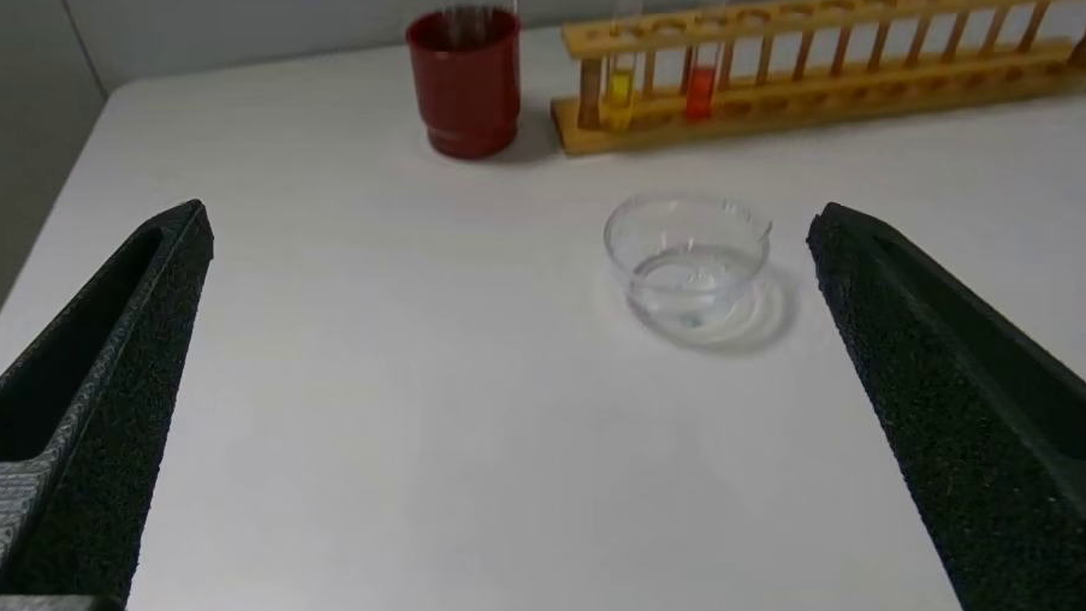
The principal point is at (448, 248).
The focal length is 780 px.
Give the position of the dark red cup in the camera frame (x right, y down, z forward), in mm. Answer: (11, -125, 523)
